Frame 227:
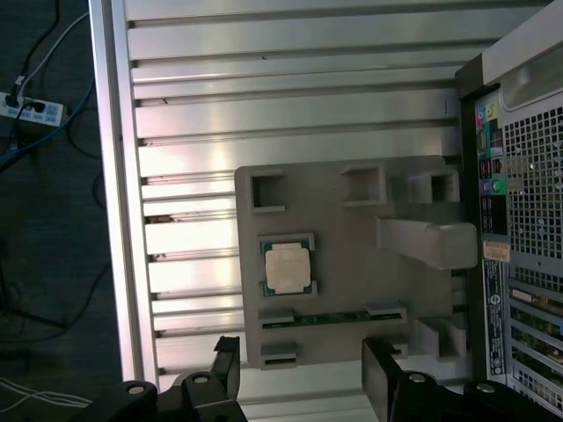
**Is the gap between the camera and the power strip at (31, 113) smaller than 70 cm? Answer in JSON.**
{"result": false}

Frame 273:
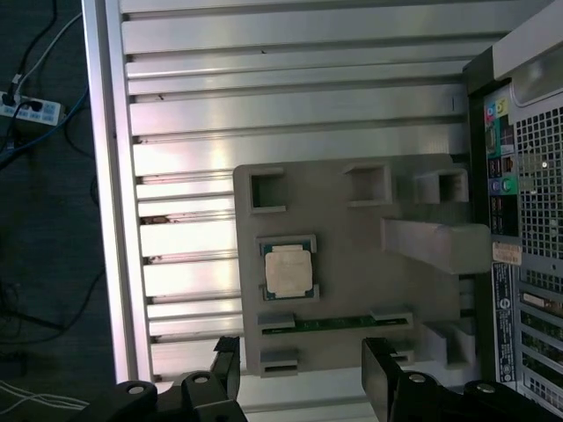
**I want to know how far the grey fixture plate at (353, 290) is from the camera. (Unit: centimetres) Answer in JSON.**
{"result_cm": 34}

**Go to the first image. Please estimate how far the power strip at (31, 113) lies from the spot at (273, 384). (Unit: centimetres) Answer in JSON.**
{"result_cm": 122}

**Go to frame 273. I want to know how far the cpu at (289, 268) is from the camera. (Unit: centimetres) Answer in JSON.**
{"result_cm": 32}

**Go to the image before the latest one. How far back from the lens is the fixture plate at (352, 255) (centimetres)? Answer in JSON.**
{"result_cm": 36}

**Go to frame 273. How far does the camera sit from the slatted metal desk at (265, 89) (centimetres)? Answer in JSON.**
{"result_cm": 34}

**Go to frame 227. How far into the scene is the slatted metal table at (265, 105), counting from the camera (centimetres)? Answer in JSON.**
{"result_cm": 35}

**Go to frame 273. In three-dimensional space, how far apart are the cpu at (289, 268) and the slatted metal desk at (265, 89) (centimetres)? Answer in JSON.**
{"result_cm": 18}

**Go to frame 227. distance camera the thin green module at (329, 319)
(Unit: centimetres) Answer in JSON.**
{"result_cm": 35}

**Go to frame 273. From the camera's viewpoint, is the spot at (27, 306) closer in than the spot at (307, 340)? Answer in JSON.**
{"result": false}

